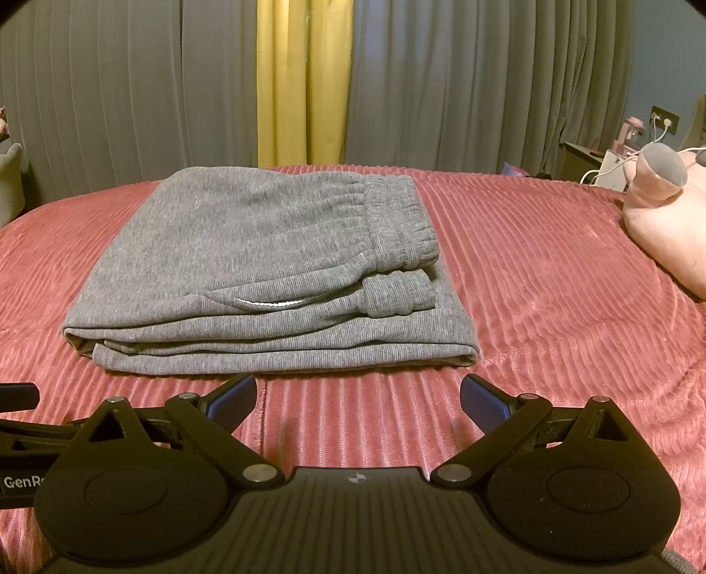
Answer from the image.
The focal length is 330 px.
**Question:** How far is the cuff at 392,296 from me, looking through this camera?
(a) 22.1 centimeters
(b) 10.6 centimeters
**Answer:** a

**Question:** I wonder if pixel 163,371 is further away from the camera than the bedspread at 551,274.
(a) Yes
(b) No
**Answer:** b

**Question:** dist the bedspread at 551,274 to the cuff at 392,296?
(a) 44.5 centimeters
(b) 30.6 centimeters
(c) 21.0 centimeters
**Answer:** c

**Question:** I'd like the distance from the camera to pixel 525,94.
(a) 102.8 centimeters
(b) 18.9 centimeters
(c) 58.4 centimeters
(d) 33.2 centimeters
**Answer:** a

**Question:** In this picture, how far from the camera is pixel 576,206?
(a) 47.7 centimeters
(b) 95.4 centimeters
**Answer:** a

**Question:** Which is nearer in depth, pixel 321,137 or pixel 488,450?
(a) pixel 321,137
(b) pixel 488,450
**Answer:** b

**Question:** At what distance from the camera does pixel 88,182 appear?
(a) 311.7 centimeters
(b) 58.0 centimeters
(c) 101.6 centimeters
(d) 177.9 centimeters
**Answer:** c

